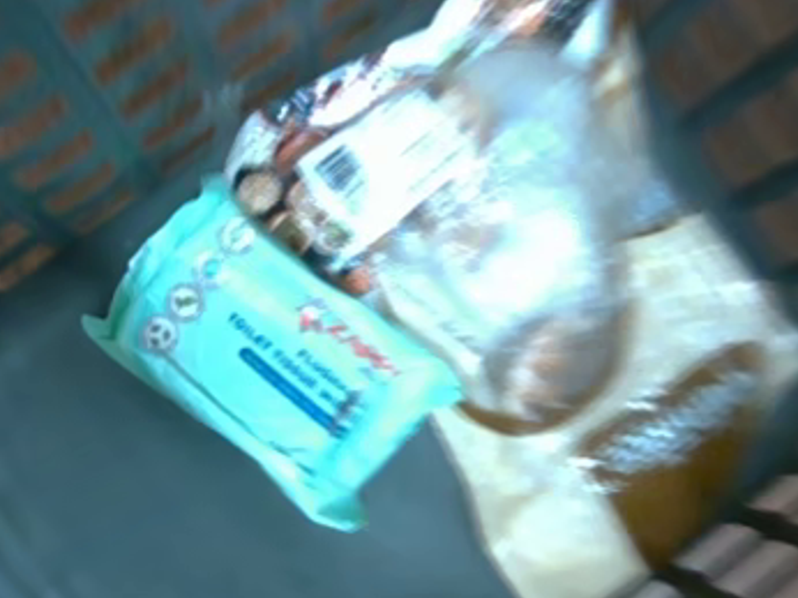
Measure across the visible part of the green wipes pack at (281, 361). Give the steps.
Actual span ≈ 12.1 cm
Opposite edges: (141, 248), (392, 451)
Span in the image = √((392 - 141)² + (451 - 248)²) = 323 px
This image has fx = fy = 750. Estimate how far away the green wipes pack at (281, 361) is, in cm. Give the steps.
Depth = focal length · actual span / span in the image = 750 · 12.1 / 323 = 28.1 cm
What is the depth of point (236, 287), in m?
0.274
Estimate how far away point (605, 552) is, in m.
0.277
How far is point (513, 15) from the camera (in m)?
0.258
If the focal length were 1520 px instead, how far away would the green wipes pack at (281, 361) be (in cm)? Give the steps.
Depth = focal length · actual span / span in the image = 1520 · 12.1 / 323 = 56.9 cm
